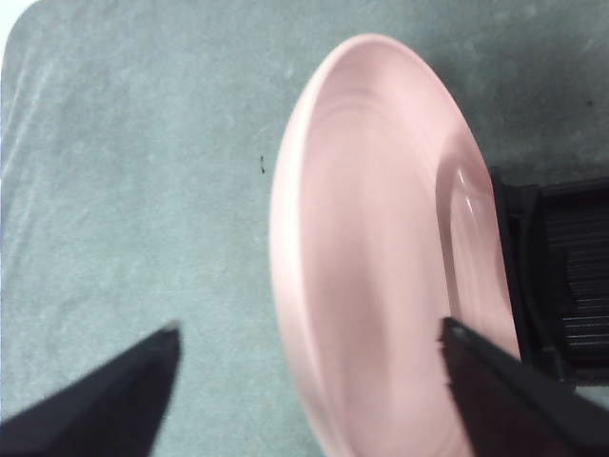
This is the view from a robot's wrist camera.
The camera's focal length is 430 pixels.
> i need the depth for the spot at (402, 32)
around 0.339 m
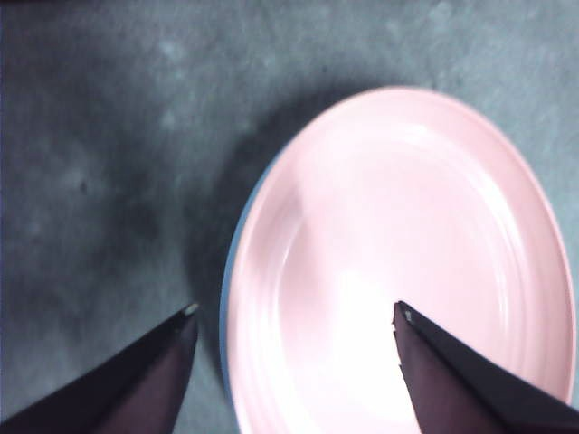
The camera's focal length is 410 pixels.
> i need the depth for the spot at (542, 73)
around 0.293 m
